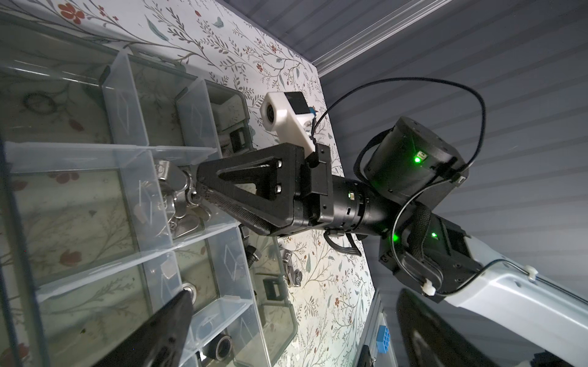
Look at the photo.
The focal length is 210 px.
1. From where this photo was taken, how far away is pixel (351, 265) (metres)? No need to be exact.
0.56 metres
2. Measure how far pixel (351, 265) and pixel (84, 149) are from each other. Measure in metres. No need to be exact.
0.57 metres
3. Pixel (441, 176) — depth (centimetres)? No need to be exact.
17 centimetres
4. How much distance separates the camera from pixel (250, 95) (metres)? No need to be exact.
0.36 metres
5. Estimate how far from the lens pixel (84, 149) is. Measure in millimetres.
125 millimetres
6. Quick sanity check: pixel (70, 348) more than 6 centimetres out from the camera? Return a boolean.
true
